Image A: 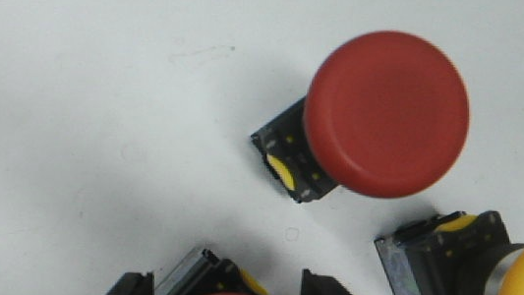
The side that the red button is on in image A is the right.
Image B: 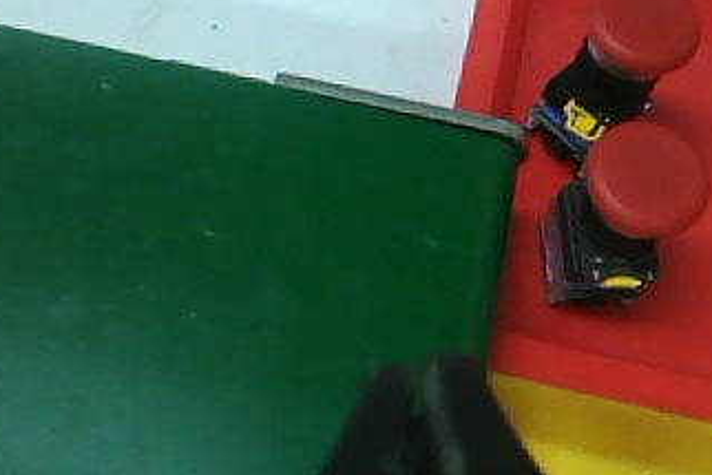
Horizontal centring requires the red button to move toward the left.
